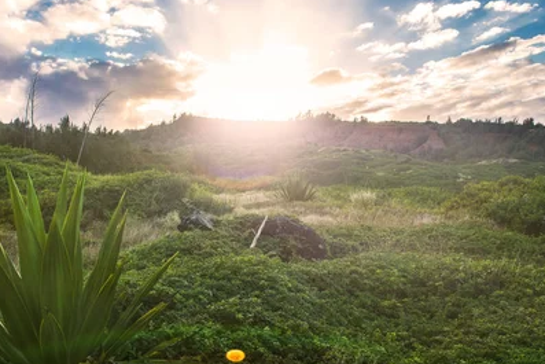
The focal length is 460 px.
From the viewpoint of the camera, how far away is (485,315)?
6.29 m

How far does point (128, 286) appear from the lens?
18.8 feet

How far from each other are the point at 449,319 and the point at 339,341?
7.00 feet

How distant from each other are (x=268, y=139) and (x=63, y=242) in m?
74.3

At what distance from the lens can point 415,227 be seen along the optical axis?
12.7 m

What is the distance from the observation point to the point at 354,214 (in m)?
15.3

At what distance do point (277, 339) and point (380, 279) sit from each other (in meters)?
3.36

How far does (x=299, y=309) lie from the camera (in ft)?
18.8

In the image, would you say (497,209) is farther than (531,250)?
Yes

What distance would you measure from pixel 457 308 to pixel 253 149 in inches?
2300

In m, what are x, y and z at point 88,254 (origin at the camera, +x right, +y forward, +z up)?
(-3.55, 8.65, -1.40)

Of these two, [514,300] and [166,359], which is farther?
[514,300]

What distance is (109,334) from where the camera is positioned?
3.86m

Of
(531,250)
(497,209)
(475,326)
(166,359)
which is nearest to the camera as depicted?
(166,359)

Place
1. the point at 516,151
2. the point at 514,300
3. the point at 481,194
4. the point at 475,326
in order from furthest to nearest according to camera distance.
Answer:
the point at 516,151 → the point at 481,194 → the point at 514,300 → the point at 475,326

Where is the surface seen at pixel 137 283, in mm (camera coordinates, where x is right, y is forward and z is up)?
(-1768, 5904, -1336)

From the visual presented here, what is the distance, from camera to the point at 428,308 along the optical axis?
21.9ft

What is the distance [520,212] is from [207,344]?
12.6m

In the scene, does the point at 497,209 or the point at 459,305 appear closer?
the point at 459,305

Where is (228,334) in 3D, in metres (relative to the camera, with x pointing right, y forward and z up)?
(-0.45, 4.59, -1.55)

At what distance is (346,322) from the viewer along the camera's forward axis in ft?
19.4

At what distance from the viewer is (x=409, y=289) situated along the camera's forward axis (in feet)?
23.8

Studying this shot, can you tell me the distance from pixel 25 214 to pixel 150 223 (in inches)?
390
